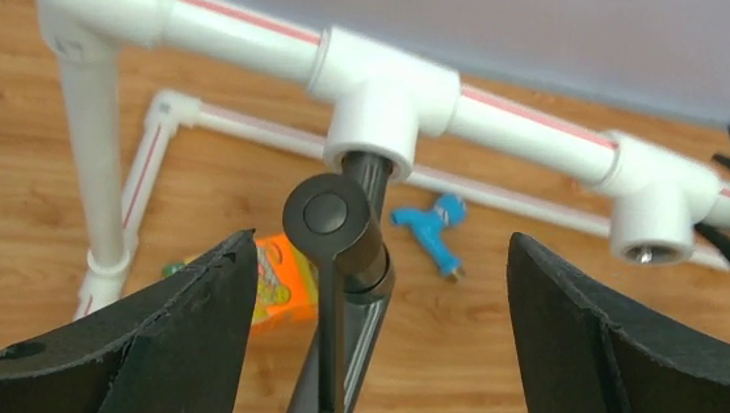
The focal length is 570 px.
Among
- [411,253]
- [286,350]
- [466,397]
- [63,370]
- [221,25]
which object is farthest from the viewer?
[411,253]

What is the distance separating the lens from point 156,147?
1.923 ft

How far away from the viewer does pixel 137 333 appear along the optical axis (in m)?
0.083

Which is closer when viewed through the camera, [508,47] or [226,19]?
[226,19]

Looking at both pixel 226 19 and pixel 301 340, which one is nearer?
pixel 226 19

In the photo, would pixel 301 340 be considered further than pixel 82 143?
Yes

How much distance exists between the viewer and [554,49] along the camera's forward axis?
0.805 meters

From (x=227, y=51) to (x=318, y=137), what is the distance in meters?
0.442

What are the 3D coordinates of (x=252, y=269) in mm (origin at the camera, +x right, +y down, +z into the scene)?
(-28, 15, 142)

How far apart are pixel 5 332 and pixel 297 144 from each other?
0.330 metres

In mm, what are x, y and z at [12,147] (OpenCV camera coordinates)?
(-345, -58, 562)

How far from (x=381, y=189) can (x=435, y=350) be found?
1.433 ft

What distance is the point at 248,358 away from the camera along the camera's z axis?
55.9 centimetres

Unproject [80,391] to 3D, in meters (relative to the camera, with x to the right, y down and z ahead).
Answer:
(-0.030, 0.020, 0.063)

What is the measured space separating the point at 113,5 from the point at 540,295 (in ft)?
0.606

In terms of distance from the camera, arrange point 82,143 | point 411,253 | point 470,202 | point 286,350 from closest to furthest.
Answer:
point 82,143, point 286,350, point 411,253, point 470,202

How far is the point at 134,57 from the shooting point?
64.5 cm

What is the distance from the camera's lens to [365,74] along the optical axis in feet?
0.758

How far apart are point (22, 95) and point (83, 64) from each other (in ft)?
1.377

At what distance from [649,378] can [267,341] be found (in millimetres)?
530

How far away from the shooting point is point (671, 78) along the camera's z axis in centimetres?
87.1

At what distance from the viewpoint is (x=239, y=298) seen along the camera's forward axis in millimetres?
129

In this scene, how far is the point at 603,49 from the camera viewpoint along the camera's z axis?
80.7 cm
